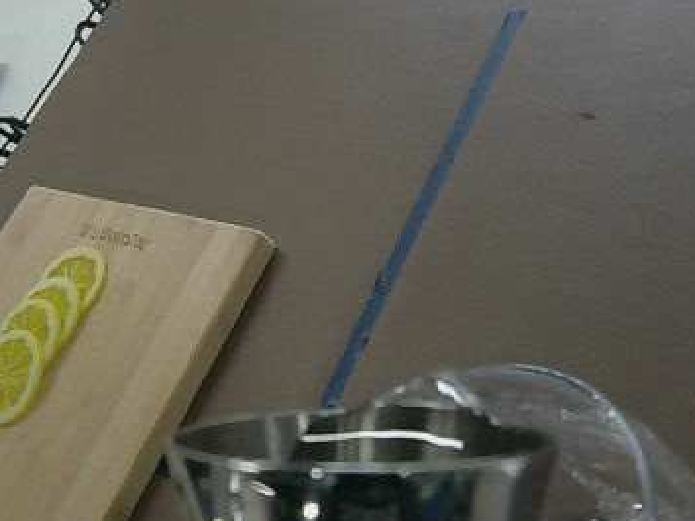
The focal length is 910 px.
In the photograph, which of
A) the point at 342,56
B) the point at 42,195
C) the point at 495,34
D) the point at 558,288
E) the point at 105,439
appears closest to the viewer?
the point at 558,288

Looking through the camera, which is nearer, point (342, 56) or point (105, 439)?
point (105, 439)

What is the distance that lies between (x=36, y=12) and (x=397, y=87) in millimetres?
709

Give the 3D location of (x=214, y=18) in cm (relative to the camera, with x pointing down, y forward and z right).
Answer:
(-18.7, 70.4, -10.3)

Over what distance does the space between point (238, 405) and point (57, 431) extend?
11.4 cm

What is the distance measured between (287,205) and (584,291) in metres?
0.196

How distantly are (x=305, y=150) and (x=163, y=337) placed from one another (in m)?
0.149

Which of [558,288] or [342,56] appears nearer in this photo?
[558,288]

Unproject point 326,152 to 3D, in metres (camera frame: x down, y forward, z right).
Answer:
(-0.066, 0.563, -0.013)

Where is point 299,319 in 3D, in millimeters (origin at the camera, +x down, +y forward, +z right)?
(32, 501, -27)

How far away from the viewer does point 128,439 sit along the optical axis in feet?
1.603

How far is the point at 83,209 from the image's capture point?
623 mm

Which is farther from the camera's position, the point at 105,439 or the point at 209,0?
the point at 209,0

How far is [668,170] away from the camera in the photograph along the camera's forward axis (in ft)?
1.460

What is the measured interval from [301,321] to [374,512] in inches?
13.22

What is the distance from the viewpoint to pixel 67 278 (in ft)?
1.894

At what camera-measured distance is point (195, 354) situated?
19.72 inches

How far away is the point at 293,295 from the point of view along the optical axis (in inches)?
20.13

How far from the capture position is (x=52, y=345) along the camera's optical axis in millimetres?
547

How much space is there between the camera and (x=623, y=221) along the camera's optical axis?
1.446ft

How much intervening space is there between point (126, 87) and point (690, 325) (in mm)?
476

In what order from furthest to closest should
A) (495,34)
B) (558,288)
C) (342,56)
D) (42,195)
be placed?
(42,195)
(342,56)
(495,34)
(558,288)

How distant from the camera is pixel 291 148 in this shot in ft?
1.905
